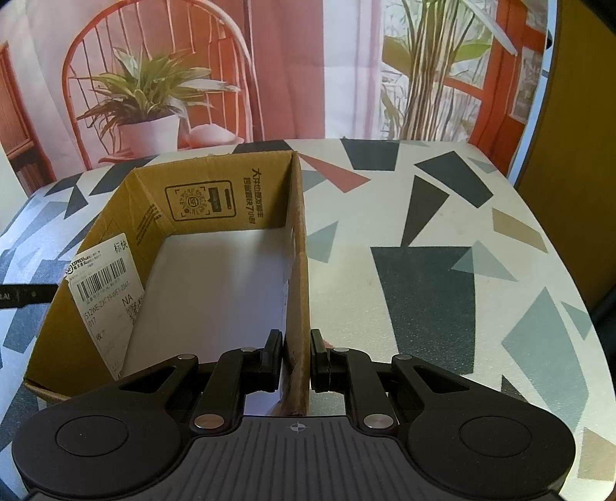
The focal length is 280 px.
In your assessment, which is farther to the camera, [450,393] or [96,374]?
[96,374]

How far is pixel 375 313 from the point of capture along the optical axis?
248 mm

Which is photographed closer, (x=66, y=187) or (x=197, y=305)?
(x=197, y=305)

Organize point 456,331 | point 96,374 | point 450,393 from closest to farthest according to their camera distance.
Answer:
point 450,393, point 96,374, point 456,331

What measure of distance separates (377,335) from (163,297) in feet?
0.632

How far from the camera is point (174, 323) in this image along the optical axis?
0.225 metres

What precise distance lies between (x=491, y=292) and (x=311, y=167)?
31.1cm

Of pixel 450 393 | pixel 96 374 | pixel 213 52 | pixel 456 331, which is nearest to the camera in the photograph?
pixel 450 393

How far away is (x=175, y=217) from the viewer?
0.910ft

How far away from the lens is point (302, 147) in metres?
0.479

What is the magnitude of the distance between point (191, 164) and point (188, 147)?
1.156 ft

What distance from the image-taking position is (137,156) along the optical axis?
0.524 m

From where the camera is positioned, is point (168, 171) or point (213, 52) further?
point (213, 52)

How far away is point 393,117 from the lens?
44.5 cm

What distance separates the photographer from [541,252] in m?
0.280

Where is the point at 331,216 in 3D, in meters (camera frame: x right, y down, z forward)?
(0.042, -0.068, 0.342)

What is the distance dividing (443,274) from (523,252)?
0.142 m

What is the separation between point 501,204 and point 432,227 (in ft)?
0.513

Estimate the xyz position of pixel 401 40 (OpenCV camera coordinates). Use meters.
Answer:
(0.171, -0.378, 0.333)

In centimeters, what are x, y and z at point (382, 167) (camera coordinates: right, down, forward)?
(13.5, -16.5, 41.9)

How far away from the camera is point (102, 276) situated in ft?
0.563

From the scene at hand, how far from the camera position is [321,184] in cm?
39.0

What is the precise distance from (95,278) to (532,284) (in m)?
0.420
